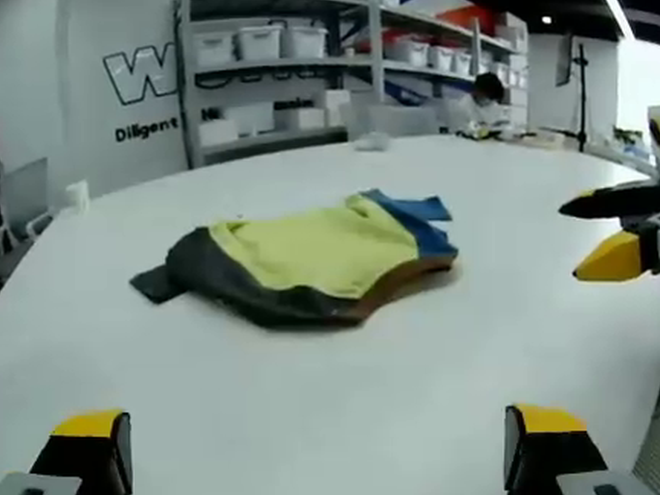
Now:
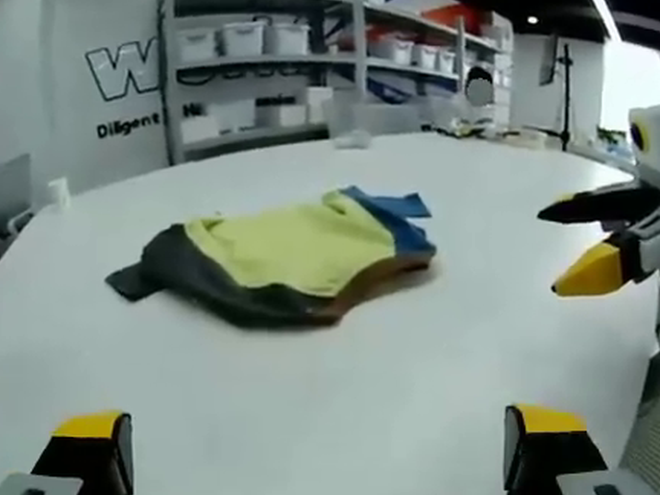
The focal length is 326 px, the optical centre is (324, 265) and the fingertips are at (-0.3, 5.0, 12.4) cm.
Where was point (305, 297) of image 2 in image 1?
[330, 299]
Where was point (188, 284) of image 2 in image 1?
[213, 287]
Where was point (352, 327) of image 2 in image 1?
[375, 329]
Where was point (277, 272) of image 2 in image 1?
[302, 274]
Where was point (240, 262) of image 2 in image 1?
[265, 264]
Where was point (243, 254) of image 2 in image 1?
[268, 256]
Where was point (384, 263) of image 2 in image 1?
[407, 265]
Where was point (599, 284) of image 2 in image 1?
[619, 271]
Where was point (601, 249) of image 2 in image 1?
[620, 237]
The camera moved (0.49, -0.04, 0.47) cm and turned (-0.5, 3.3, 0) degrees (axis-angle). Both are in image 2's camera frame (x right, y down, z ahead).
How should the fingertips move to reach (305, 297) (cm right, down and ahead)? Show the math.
Match in image 1: (330, 299)
Lens distortion: small
With the camera's turn undone = (330, 299) rotated by (0.5, -3.3, 0) degrees = (311, 296)
Parallax in x = 311 - 305 = 6 px, too small to triangulate
Depth by eye ≈ 29.1 cm
Right of the camera = (x - centre x) × depth / focal length = (305 - 324) × 29.1 / 326 = -1.7 cm
Down from the camera = (y - centre y) × depth / focal length = (297 - 265) × 29.1 / 326 = 2.9 cm
Offset = (right, down, depth) - fingertips = (-1.7, 2.9, 29.1) - (-0.3, 5.0, 12.4) = (-1.4, -2.1, 16.7) cm
Would the fingertips close on that exact spot? no
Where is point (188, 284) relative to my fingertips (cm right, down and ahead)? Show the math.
Match in image 1: (213, 287)
Lens distortion: small
With the camera's turn undone = (213, 287) rotated by (0.5, -3.3, 0) degrees = (192, 285)
Parallax in x = 192 - 188 = 4 px, too small to triangulate
Depth by eye ≈ 29.6 cm
Right of the camera ≈ -13.2 cm
Down from the camera ≈ 1.9 cm
Offset = (right, down, depth) - fingertips = (-13.2, 1.9, 29.6) - (-0.3, 5.0, 12.4) = (-12.9, -3.1, 17.2) cm
Would the fingertips close on that exact spot? no
